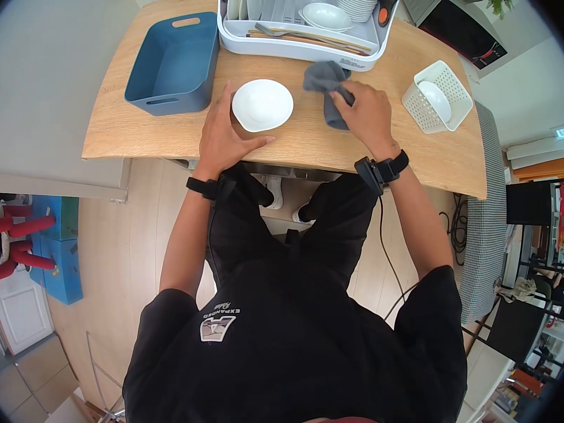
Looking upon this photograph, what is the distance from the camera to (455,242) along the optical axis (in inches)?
48.48

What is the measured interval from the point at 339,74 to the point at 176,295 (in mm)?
536

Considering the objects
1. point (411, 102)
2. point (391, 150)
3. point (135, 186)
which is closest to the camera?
point (391, 150)

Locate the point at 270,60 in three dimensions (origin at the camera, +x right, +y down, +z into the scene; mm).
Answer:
(-21, -349, 412)

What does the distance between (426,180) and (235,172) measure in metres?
0.514

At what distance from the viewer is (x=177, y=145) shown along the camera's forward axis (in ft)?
1.309

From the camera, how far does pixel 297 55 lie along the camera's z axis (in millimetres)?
383

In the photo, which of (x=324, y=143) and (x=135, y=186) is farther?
(x=135, y=186)

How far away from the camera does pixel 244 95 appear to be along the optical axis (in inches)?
14.31

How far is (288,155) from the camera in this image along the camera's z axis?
16.40 inches

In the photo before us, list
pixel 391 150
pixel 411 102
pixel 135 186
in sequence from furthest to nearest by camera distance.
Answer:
pixel 135 186 > pixel 411 102 > pixel 391 150

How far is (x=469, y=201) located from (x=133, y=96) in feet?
5.360

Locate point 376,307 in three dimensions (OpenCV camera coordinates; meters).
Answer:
(0.584, 0.579, 1.137)

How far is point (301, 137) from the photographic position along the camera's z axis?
1.350ft

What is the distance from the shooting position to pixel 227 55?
401 mm

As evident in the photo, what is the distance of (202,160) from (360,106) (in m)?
0.283

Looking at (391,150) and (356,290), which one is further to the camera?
(356,290)

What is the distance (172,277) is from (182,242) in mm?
68

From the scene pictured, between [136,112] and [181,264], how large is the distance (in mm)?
367

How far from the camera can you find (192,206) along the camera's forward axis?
352 millimetres

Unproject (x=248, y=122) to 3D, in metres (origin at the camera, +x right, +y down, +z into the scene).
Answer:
(-0.060, -0.163, 0.373)

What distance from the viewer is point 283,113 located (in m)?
0.372
